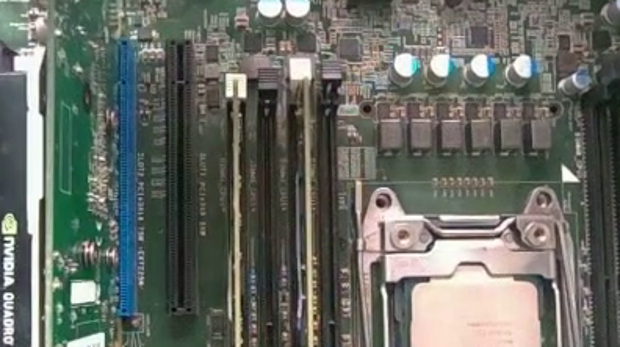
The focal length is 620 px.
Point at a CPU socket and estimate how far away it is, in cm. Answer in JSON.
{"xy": [468, 341], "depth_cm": 20.3}
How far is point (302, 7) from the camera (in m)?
0.206
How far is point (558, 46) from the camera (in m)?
0.218
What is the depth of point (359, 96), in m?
0.213
